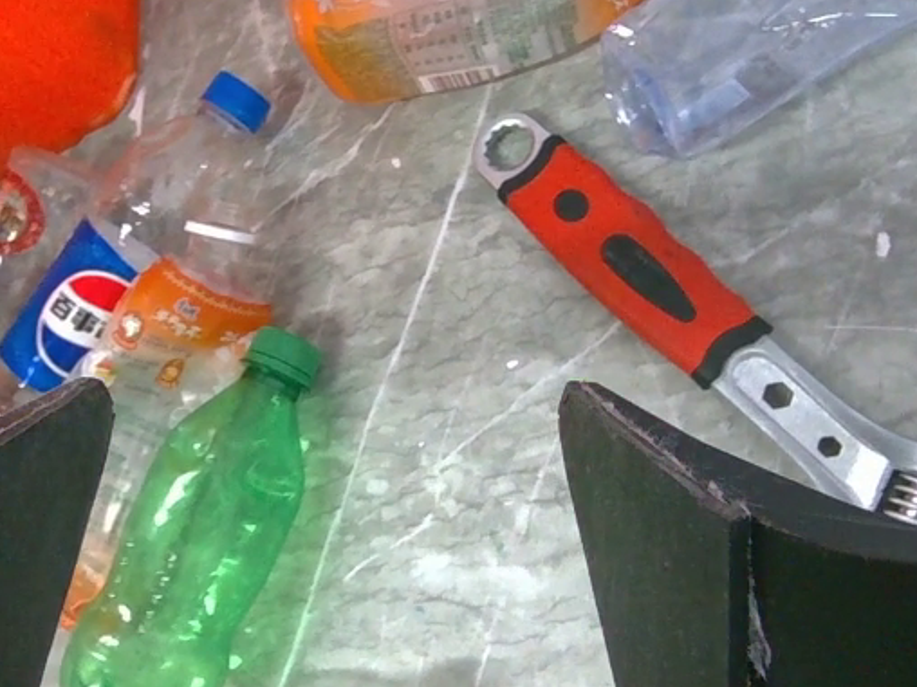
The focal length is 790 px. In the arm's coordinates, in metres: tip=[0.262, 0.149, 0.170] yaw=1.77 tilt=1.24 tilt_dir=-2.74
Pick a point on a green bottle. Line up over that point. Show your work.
Green bottle: pixel (219, 494)
Going straight down, the gripper lands at: (574, 474)
Gap right in the image ≈ -0.119 m
Gap up in the image ≈ -0.007 m
Image right, in the arm's axes = (cos(yaw), sin(yaw)) = (cos(1.77), sin(1.77)) = (-0.198, 0.980)
Image up, in the arm's axes = (-sin(yaw), cos(yaw)) = (-0.980, -0.198)
Move = gap right * image right + gap up * image up = -0.119 * (-0.198, 0.980) + (-0.007) * (-0.980, -0.198) = (0.030, -0.115) m
Target = tip + move = (0.262, 0.149) + (0.030, -0.115) = (0.292, 0.034) m
Length of the move = sqrt(0.030^2 + (-0.115)^2) = 0.119 m
Lined up before the move (within 0.02 m)? 0.119 >= 0.02, so no
